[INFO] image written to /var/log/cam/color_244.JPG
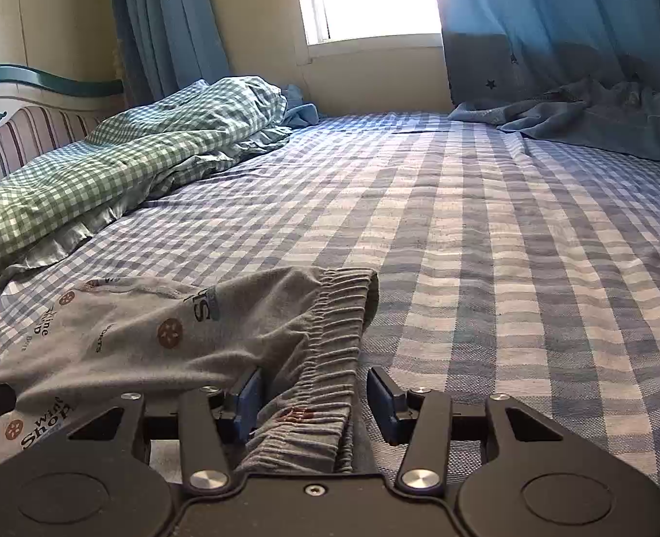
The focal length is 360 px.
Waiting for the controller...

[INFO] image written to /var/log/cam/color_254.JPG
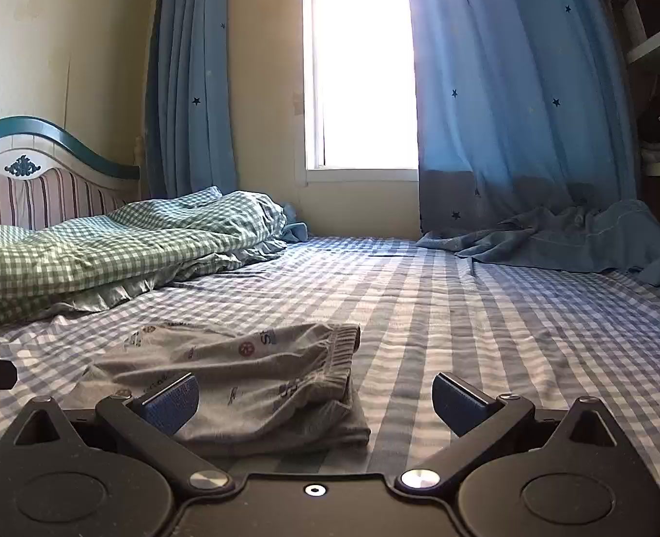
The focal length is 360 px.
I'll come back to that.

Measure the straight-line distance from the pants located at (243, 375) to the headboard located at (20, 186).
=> Around 1.246 metres.
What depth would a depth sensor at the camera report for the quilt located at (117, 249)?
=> Around 0.664 metres.
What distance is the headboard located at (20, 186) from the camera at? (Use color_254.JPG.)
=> Around 0.912 metres.
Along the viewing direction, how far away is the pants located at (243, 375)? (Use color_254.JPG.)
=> Around 0.313 metres.
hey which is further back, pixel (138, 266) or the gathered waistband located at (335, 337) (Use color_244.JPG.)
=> Pixel (138, 266).
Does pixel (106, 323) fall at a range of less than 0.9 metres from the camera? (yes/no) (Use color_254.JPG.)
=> Yes.
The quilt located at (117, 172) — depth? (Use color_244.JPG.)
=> Around 0.524 metres.
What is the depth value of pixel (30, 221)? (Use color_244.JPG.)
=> Around 0.415 metres.
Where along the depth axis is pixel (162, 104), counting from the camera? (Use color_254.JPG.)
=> Around 1.411 metres.
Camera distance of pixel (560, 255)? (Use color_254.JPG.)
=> Around 0.947 metres.
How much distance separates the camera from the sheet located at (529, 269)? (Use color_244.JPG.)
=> Around 0.262 metres.
